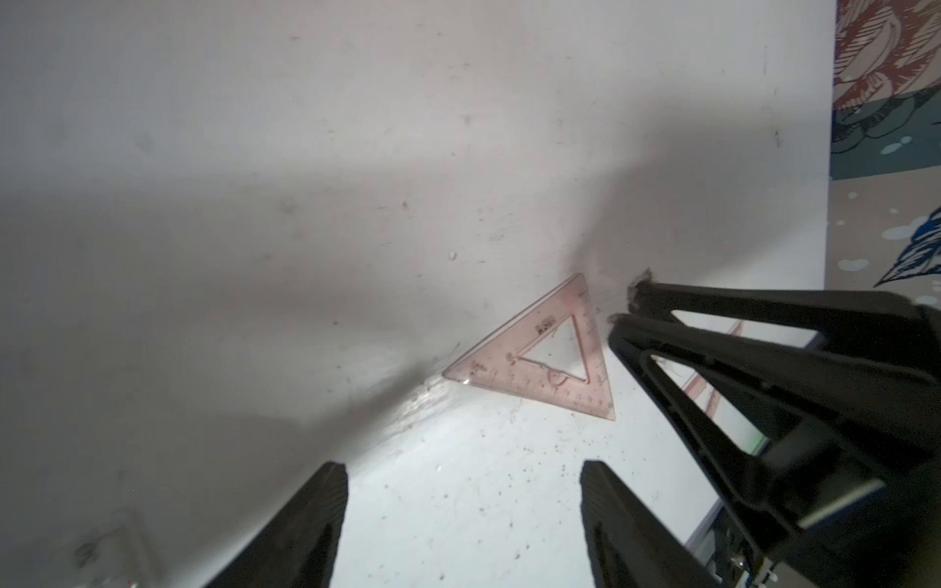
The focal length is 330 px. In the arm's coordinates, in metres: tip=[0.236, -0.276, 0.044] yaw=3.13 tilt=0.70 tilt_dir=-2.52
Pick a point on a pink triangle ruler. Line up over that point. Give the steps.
Pink triangle ruler: at (534, 385)
Where the gripper would land: (416, 428)
Error right in the picture ≈ 0.060 m
Error up in the picture ≈ 0.004 m
Picture right, in the arm's axes = (cos(yaw), sin(yaw)) = (cos(3.13), sin(3.13)) = (-1.000, 0.012)
Picture up, in the arm's axes = (-sin(yaw), cos(yaw)) = (-0.012, -1.000)
Move = error right · picture right + error up · picture up = 0.060 · (-1.000, 0.012) + 0.004 · (-0.012, -1.000) = (-0.060, -0.003) m
Target = tip + move = (0.236, -0.276) + (-0.060, -0.003) = (0.176, -0.279) m
Distance to move = √((-0.060)² + (-0.003)²) = 0.060 m
Lined up before the move (within 0.02 m)? 0.060 ≥ 0.02, so no
